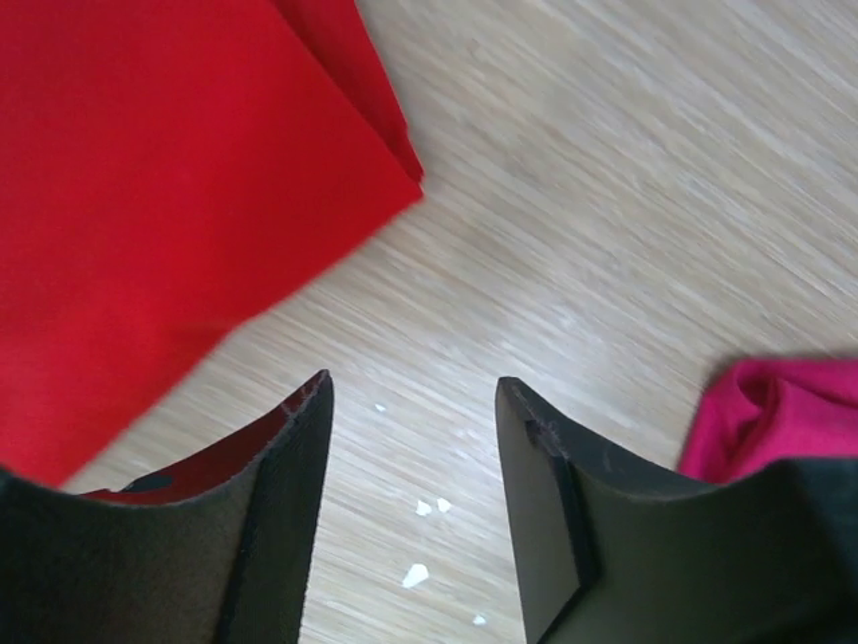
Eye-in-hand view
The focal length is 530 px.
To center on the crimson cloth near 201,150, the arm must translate left.
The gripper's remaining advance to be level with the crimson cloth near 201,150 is 4 inches.
